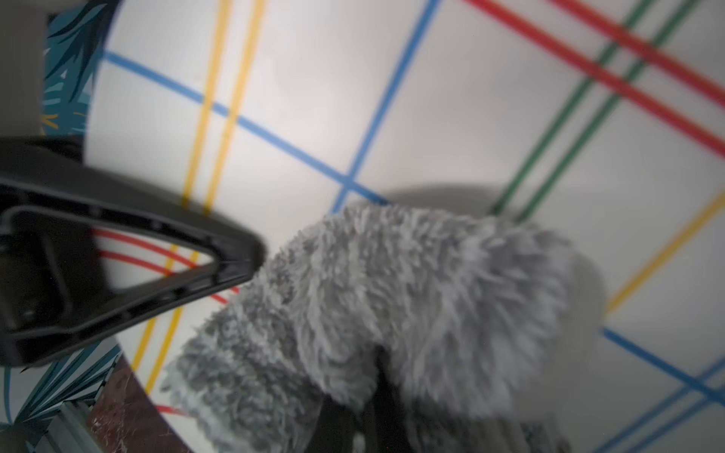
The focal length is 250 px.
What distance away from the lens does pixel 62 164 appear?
0.257ft

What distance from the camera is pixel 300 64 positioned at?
0.235ft

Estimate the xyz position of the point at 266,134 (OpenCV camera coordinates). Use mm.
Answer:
(-28, -26, 79)

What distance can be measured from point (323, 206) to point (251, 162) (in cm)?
2.7

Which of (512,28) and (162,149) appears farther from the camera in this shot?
(162,149)

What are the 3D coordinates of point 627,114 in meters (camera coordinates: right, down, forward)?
(0.072, -0.027, 0.067)

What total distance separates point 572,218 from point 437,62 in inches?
2.19

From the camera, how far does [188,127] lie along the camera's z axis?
80 mm

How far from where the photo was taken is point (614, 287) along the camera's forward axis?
3.10 inches

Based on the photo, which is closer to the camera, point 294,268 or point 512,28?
point 512,28

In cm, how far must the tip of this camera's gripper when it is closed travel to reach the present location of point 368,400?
2.8

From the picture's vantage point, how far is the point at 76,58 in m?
0.40

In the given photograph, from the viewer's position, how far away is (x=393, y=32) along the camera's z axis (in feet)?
0.22

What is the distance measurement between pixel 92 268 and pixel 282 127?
0.09 meters

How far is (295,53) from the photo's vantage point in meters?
0.07

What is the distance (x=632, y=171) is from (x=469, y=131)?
0.153ft

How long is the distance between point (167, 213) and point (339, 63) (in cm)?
7.1

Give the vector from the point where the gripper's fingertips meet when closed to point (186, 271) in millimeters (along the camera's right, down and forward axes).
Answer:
(-65, -33, 2)

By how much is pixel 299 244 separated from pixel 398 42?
0.06 meters

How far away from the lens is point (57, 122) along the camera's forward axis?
15.60 inches

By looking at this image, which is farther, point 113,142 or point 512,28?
point 113,142

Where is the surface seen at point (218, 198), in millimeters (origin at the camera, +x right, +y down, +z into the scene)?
(-48, -8, 88)

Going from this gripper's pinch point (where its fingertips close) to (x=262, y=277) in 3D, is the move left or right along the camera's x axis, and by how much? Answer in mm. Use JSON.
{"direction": "left", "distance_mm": 33}

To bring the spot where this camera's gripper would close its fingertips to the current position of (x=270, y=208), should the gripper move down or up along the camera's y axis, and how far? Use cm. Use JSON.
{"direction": "up", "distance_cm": 5.5}

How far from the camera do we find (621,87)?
66 mm
